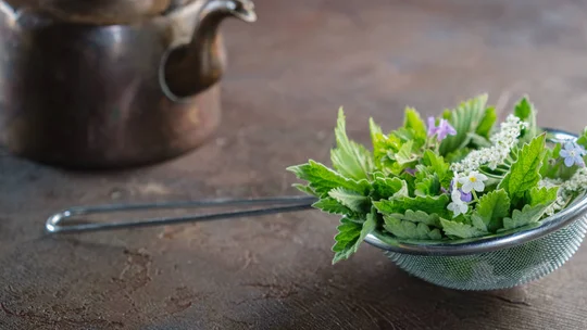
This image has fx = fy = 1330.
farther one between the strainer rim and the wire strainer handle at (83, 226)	the wire strainer handle
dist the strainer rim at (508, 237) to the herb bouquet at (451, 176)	1.3 inches
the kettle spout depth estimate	23.0 inches
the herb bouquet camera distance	18.9 inches
